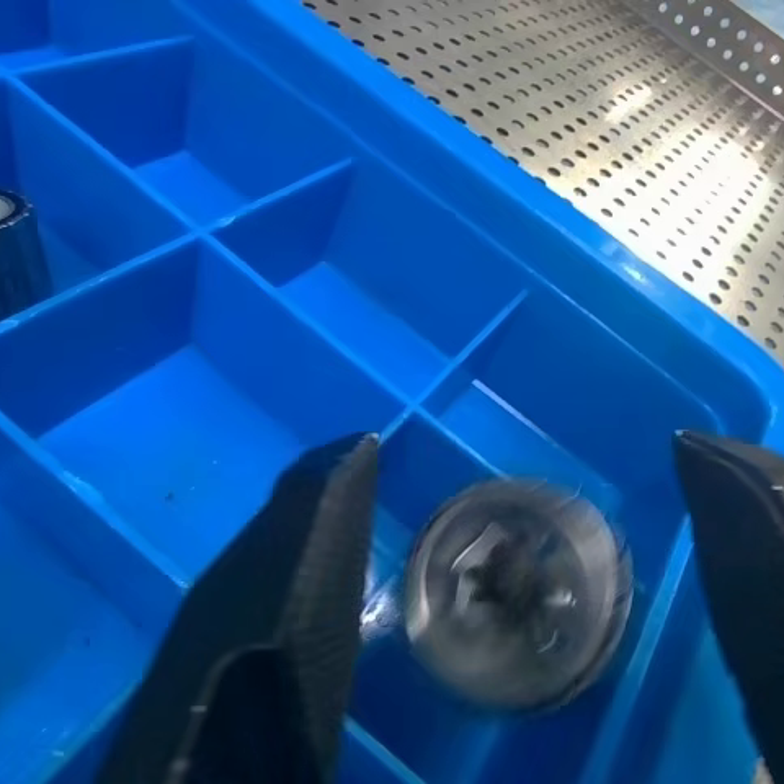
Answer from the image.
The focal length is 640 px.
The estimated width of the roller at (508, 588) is 36 mm.
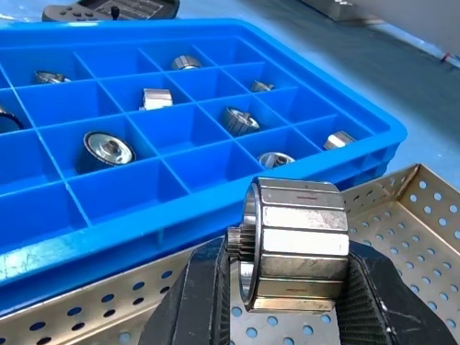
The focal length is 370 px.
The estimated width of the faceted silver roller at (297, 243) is 31 mm.
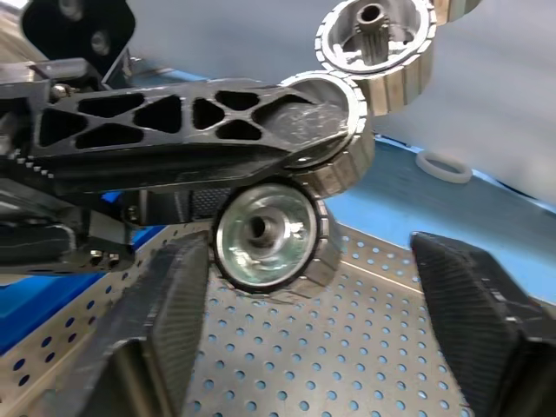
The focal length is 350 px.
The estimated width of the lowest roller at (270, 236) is 38 mm.
